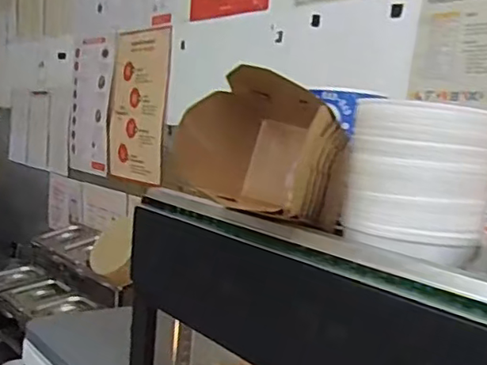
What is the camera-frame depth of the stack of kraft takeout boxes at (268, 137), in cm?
56.8
